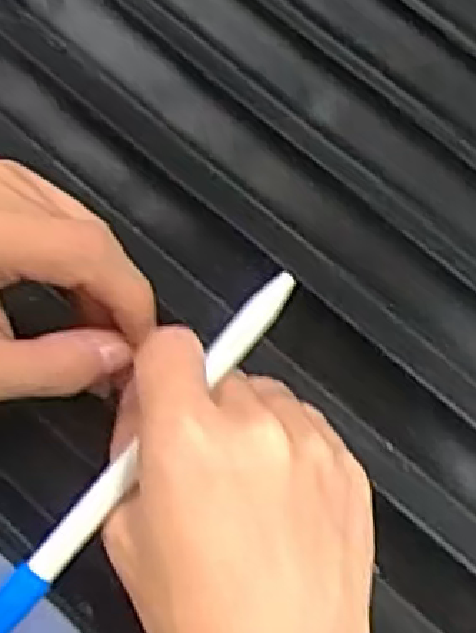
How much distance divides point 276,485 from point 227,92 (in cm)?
23.0

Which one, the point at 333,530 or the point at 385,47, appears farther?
the point at 385,47

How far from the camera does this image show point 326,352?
0.38m

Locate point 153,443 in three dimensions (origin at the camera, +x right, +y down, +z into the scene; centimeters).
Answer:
(-2.4, 3.7, 26.5)

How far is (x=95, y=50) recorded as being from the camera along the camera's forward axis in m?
0.44

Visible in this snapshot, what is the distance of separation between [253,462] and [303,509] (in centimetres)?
2.1

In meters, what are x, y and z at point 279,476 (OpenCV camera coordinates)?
(0.012, 0.046, 0.260)

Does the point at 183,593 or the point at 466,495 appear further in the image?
the point at 466,495

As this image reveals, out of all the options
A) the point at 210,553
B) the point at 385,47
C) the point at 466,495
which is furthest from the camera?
the point at 385,47

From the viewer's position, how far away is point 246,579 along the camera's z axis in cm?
25.8

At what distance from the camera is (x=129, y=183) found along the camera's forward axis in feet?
1.36

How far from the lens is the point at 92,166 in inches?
16.42

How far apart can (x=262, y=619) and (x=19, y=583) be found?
3.19 inches

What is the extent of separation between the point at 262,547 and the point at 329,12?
0.29 metres

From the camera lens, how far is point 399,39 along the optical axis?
44.3 cm

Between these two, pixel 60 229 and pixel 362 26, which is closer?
pixel 60 229

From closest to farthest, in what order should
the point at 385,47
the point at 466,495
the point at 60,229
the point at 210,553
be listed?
the point at 210,553 < the point at 60,229 < the point at 466,495 < the point at 385,47

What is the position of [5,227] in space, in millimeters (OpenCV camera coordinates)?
(-71, -26, 299)

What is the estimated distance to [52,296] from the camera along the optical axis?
0.32 meters

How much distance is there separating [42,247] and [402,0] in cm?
24.1

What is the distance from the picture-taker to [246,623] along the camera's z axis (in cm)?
25.6

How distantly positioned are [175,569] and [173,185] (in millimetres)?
198

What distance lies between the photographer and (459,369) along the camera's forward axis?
1.268 feet
